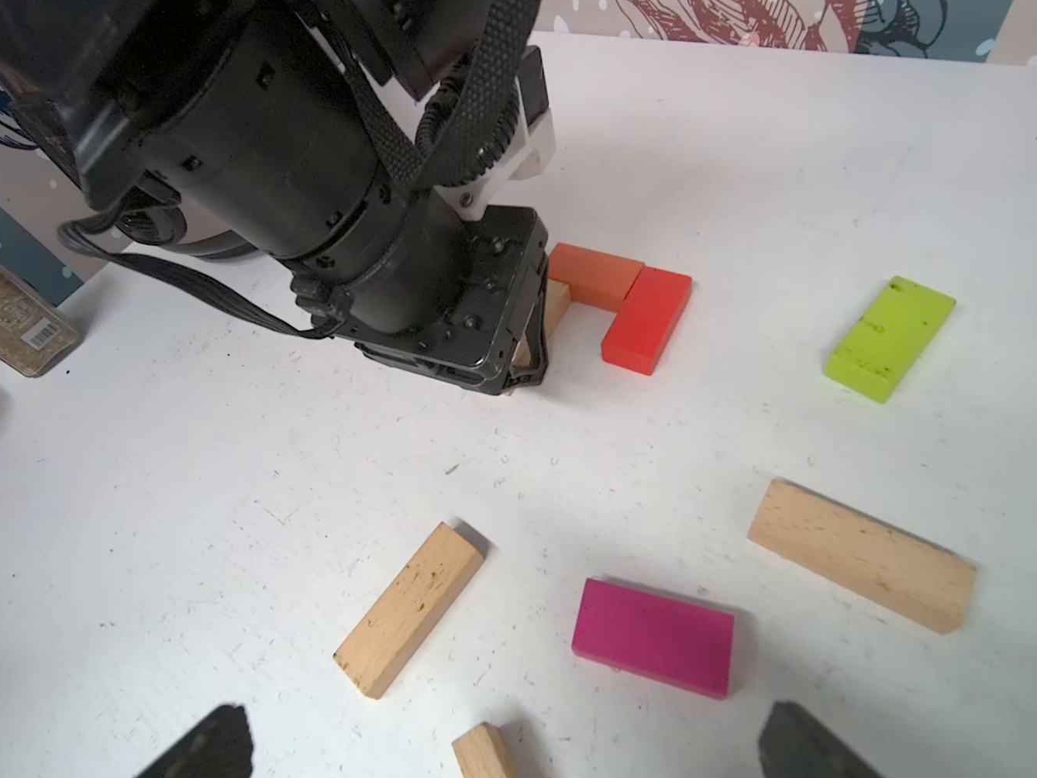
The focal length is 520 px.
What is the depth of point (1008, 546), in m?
0.21
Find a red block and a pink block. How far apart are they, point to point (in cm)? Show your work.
Red block: pixel (658, 297), depth: about 29.7 cm
Pink block: pixel (658, 637), depth: about 21.0 cm
Gap in the image plane: about 15.0 cm
Depth gap = 29.7 - 21.0 = 8.7 cm
Straight-line distance = sqrt(gap in the image plane^2 + depth gap^2) = sqrt(15.0^2 + 8.7^2) = 17.3 cm
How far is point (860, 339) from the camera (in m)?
0.26
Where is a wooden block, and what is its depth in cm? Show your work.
Pixel: (404, 614)
Opposite edges: (383, 593), (432, 629)
Size in the image = sqrt((432 - 383)^2 + (629 - 593)^2) = 61 px
True size: about 2.7 cm
Depth = focal length * true size / size in the image = 520 * 2.7 / 61 = 23.0 cm
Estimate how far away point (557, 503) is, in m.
0.27
